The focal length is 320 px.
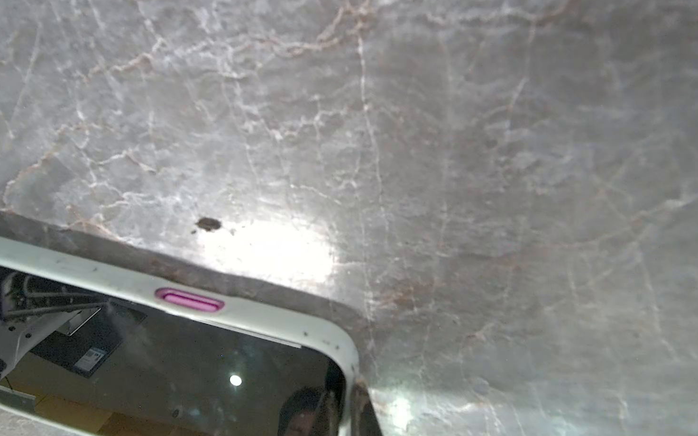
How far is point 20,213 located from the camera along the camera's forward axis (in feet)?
0.34

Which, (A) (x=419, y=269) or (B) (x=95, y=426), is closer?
(A) (x=419, y=269)

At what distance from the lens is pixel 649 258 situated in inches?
2.87

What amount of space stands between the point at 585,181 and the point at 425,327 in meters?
0.05

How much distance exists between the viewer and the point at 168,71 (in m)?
0.08

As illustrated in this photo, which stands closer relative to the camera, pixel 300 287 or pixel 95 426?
pixel 300 287

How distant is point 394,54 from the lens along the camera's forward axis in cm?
6.8

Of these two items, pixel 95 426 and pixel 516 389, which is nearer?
pixel 516 389

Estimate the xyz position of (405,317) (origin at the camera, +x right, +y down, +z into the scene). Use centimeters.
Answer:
(1.6, 2.6, 9.0)

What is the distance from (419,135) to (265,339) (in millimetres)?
70

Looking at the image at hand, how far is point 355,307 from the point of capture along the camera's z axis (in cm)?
9.2

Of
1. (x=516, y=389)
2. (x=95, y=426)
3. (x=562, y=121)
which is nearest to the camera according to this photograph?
(x=562, y=121)

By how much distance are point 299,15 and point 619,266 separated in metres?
0.09

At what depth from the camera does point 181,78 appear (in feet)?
0.26

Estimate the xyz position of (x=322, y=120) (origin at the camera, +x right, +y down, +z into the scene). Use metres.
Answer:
(-0.006, -0.021, 0.075)

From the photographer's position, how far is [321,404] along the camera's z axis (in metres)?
0.08

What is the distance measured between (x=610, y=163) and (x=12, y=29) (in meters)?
0.14

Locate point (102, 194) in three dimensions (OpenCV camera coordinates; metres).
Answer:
(-0.074, -0.007, 0.095)

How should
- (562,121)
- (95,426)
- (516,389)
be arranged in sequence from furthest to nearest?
1. (95,426)
2. (516,389)
3. (562,121)

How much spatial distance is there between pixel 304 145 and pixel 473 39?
0.135ft

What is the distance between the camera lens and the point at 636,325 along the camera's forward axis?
0.08 metres

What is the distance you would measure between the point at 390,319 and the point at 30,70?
0.381ft

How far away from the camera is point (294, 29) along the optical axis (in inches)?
2.75
